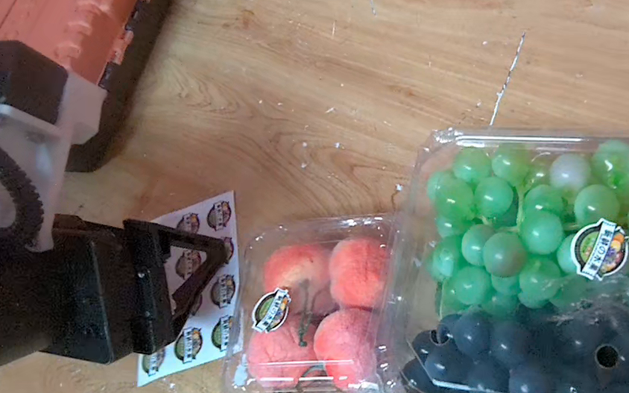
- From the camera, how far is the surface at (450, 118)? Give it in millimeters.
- Roughly 352 millimeters
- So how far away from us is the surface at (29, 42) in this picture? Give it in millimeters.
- Roughly 504 millimeters
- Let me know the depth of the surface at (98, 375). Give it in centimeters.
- Roughly 37.6 centimeters
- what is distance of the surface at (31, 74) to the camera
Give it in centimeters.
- Roughly 27.1 centimeters
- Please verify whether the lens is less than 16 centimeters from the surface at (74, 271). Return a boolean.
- False
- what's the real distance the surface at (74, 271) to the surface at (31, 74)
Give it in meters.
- Roughly 0.082 meters
